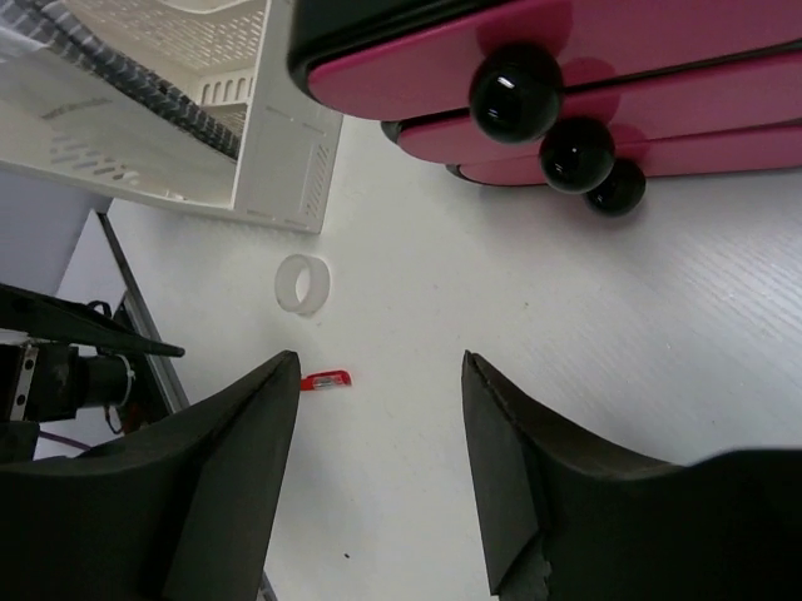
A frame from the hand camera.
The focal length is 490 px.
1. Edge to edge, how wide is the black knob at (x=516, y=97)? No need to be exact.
About 0.03 metres
